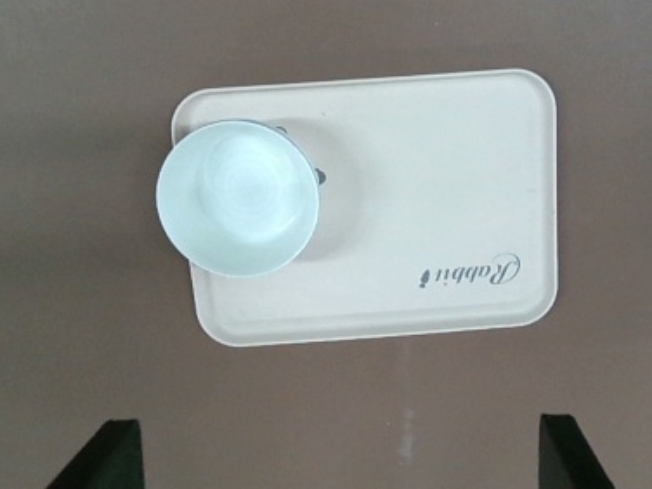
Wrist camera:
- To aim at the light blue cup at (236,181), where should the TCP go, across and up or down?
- Left by 10.9 cm, up by 2.6 cm
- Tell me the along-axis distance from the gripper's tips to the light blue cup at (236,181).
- 37.0 cm
